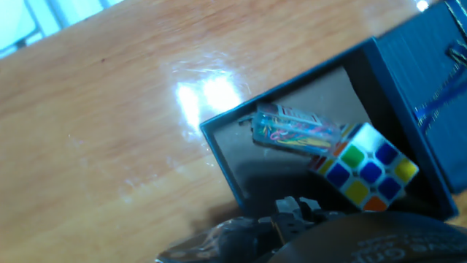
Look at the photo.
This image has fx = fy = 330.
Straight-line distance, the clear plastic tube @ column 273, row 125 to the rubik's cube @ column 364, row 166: 3 inches.
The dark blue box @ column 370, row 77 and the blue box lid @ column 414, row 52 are 2 inches apart.
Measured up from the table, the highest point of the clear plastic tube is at 2 inches.
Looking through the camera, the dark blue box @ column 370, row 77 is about 11 inches away.
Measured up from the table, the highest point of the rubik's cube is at 2 inches.
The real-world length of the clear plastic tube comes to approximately 3 inches.
